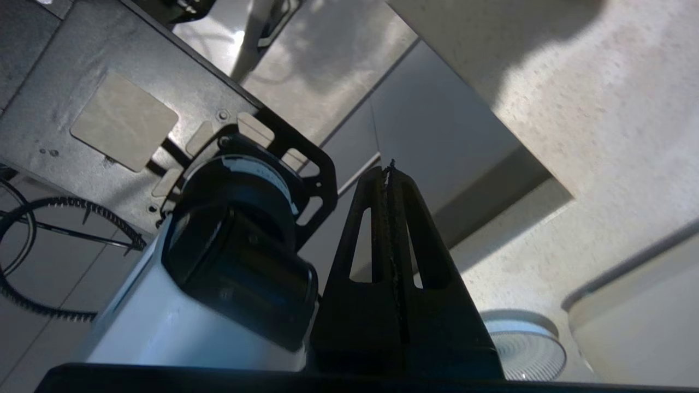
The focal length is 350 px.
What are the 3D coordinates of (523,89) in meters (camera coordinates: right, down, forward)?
(0.130, -0.081, 0.261)

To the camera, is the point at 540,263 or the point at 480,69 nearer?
the point at 480,69

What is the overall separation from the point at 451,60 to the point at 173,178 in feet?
0.77

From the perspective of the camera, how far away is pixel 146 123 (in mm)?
270

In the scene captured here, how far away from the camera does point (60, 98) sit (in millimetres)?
252

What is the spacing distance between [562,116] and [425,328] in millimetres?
270

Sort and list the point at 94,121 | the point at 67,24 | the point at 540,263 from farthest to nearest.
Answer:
the point at 540,263 > the point at 94,121 > the point at 67,24

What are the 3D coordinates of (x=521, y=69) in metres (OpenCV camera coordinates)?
(0.124, -0.093, 0.252)

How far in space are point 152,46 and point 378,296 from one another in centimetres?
26.5

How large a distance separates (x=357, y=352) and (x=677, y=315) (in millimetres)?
441

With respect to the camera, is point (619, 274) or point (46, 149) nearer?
point (46, 149)

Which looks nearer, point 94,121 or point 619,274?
point 94,121

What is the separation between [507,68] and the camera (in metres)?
0.25

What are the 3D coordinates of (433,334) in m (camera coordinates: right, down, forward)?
(0.017, 0.028, 0.072)

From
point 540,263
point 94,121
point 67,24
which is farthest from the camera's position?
point 540,263

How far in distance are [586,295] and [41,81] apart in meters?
0.56

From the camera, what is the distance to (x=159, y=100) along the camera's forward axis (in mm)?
266

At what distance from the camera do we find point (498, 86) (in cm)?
25.9

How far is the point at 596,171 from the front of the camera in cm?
30.7

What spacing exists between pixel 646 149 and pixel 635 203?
0.06 meters

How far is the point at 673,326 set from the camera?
0.35 meters

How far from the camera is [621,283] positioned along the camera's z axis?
0.37m

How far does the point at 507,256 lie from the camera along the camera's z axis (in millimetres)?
372
